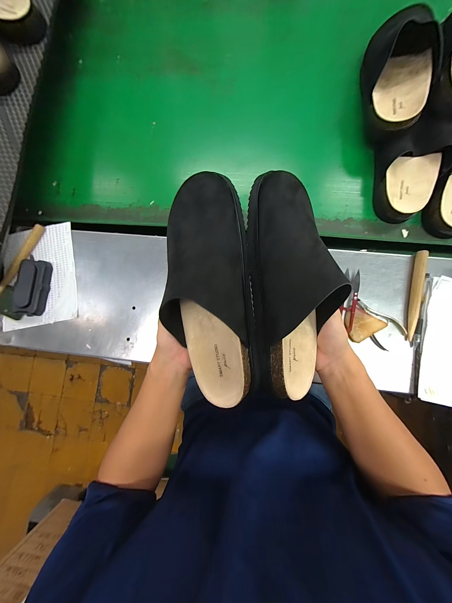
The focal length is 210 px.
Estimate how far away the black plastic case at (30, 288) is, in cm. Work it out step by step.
Edges: (41, 260), (27, 316)
True span ≈ 11.2 cm
Apparent span = sqrt((41 - 27)^2 + (316 - 260)^2) = 58 px
Distance from the camera = focal length * true span / apparent span = 210 * 11.2 / 58 = 40.6 cm
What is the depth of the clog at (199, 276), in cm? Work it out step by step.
Edges: (202, 171), (211, 404)
True span ≈ 25.3 cm
Apparent span = sqrt((211 - 202)^2 + (404 - 171)^2) = 233 px
Distance from the camera = focal length * true span / apparent span = 210 * 25.3 / 233 = 22.8 cm
